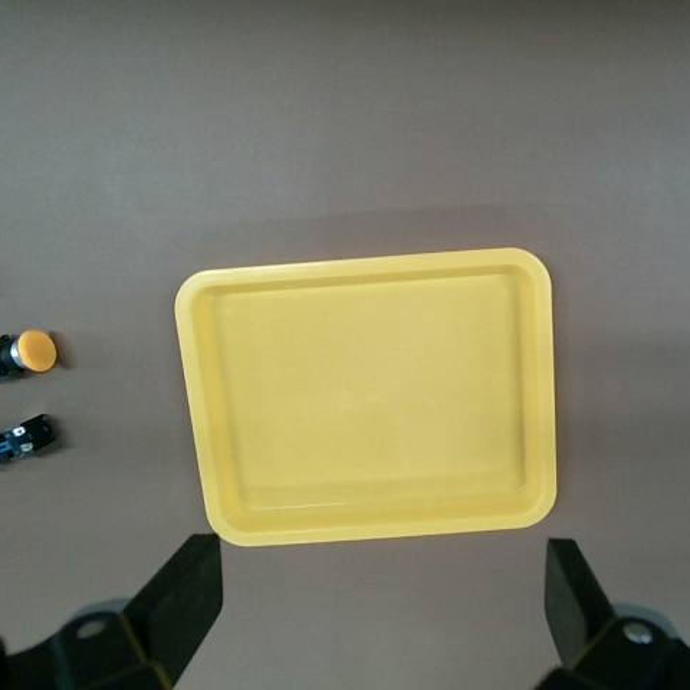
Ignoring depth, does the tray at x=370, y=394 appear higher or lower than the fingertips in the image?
higher

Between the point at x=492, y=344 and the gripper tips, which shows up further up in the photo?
the point at x=492, y=344

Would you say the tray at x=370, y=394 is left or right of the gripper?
left

